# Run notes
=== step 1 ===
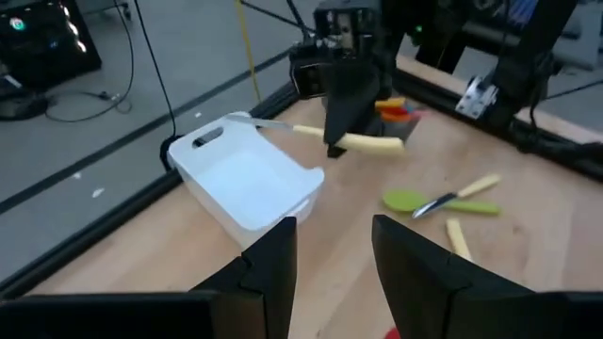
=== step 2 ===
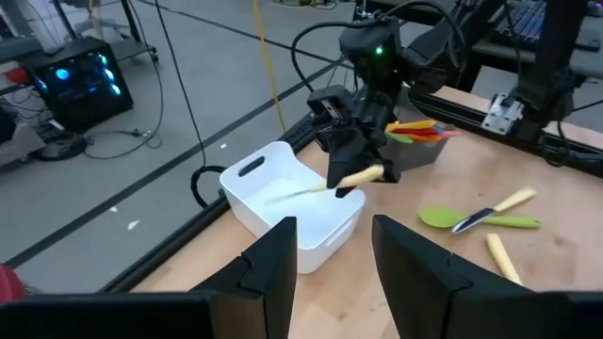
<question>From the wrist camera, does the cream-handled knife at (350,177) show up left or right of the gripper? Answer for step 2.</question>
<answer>The cream-handled knife at (350,177)? right.</answer>
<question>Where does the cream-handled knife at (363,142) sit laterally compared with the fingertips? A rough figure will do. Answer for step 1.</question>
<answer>43 mm to the right, approximately.</answer>
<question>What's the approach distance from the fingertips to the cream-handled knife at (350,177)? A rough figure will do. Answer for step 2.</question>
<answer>268 mm ahead.</answer>
